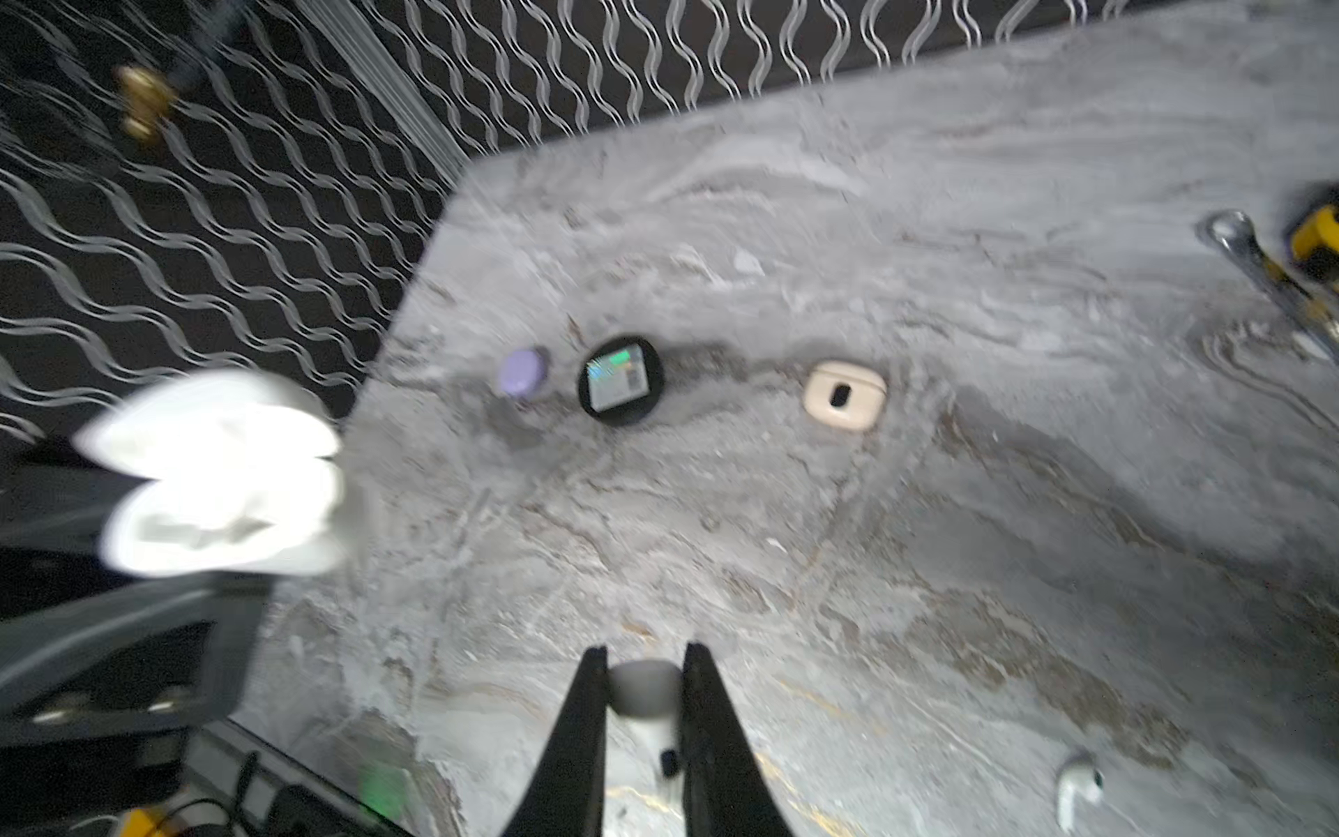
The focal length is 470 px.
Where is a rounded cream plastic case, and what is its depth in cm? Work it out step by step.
Pixel: (844, 390)
Endpoints: (834, 426), (854, 365)
Apparent span = √((854 − 834)² + (426 − 365)²) = 64 px
Physical span ≈ 4.5 cm
Distance from the camera = focal length × physical span / apparent span = 470 × 4.5 / 64 = 33.0 cm
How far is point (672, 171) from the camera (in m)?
0.550
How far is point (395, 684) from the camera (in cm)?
40.5
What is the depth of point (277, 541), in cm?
11.2
